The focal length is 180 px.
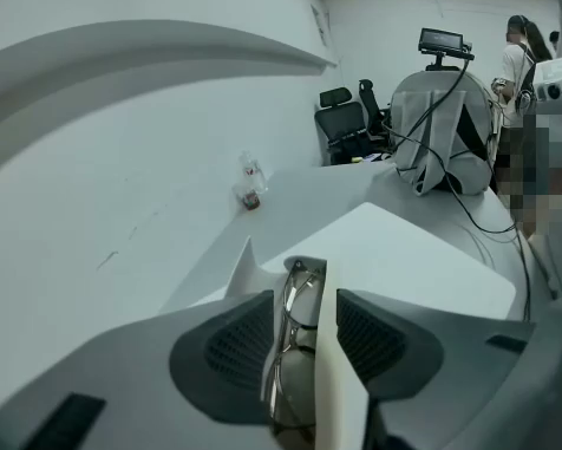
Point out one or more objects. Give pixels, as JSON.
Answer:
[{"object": "case", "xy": [334, 403]}]

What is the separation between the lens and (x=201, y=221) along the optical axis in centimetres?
65.7

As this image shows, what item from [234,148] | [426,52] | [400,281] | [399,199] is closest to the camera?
[400,281]

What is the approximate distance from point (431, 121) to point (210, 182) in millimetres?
766

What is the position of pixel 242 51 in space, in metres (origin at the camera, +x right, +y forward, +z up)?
(-0.243, 0.699, 0.925)

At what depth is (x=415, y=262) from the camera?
157mm

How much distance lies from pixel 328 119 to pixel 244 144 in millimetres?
1175

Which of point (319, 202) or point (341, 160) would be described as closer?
point (319, 202)

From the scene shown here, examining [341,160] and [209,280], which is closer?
[209,280]

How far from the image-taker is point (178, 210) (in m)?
0.58

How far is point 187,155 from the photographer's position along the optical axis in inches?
22.84

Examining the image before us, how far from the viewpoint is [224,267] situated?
0.56m

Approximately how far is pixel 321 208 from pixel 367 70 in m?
2.83

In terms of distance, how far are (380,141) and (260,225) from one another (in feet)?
6.34

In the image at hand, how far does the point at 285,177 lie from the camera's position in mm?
948

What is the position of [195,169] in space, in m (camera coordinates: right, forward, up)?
(-0.321, 0.617, 0.197)

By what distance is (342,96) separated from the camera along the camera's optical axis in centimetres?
145.6

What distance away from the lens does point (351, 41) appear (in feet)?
5.61
